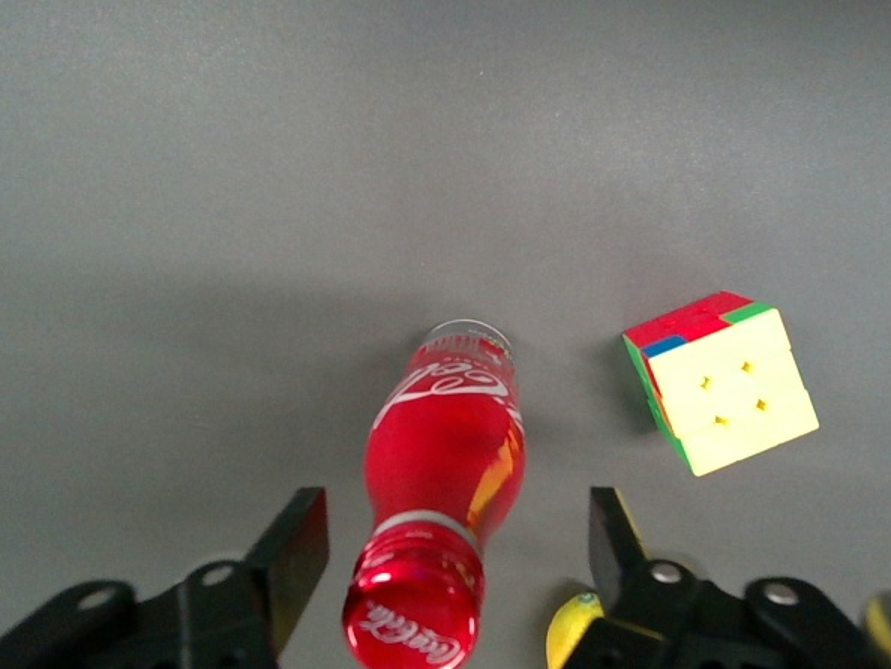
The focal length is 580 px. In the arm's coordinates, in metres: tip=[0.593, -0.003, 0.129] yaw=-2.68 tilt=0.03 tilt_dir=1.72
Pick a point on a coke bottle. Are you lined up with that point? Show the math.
Coke bottle: at (444, 450)
Going straight down, the gripper lands at: (450, 508)
Gap right in the image: about -0.001 m
Gap up in the image: about 0.015 m
Image right, in the arm's axes = (cos(yaw), sin(yaw)) = (cos(-2.68), sin(-2.68)) = (-0.895, -0.445)
Image up, in the arm's axes = (-sin(yaw), cos(yaw)) = (0.445, -0.895)
Move = gap right * image right + gap up * image up = -0.001 * (-0.895, -0.445) + 0.015 * (0.445, -0.895) = (0.008, -0.013) m
New position = tip + move = (0.593, -0.003) + (0.008, -0.013) = (0.601, -0.016) m
Distance to move = sqrt(0.008^2 + (-0.013)^2) = 0.015 m
Lined up (within 0.02 m)? 0.015 < 0.02, so yes
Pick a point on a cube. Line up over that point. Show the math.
Cube: at (728, 398)
Going straight down, the gripper lands at: (450, 508)
Gap right in the image: about 0.109 m
Gap up in the image: about 0.002 m
Image right, in the arm's axes = (cos(yaw), sin(yaw)) = (cos(-2.68), sin(-2.68)) = (-0.895, -0.445)
Image up, in the arm's axes = (-sin(yaw), cos(yaw)) = (0.445, -0.895)
Move = gap right * image right + gap up * image up = 0.109 * (-0.895, -0.445) + 0.002 * (0.445, -0.895) = (-0.097, -0.050) m
New position = tip + move = (0.593, -0.003) + (-0.097, -0.050) = (0.496, -0.053) m
Distance to move = sqrt((-0.097)^2 + (-0.050)^2) = 0.109 m
Lined up before moving (within 0.02 m)? 0.109 >= 0.02, so no
